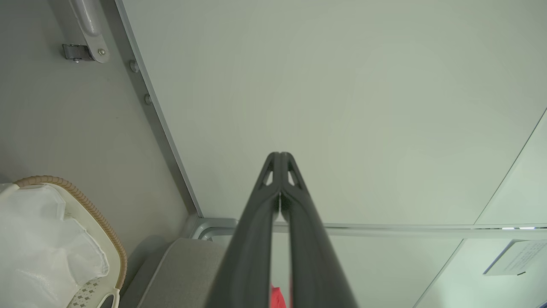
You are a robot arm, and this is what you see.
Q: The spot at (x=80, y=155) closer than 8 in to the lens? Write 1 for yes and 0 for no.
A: 0
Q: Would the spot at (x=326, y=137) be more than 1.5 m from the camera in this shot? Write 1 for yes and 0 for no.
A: 0
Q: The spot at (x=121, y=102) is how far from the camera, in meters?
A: The camera is separated from the spot at (x=121, y=102) by 0.591 m.
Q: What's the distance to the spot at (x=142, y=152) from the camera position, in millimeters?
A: In this image, the depth of the spot at (x=142, y=152) is roughly 671 mm.
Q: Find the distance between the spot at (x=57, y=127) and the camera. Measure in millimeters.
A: In camera coordinates, the spot at (x=57, y=127) has a depth of 421 mm.
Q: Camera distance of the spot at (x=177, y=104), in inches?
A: Along the camera's viewing axis, the spot at (x=177, y=104) is 24.9 in out.
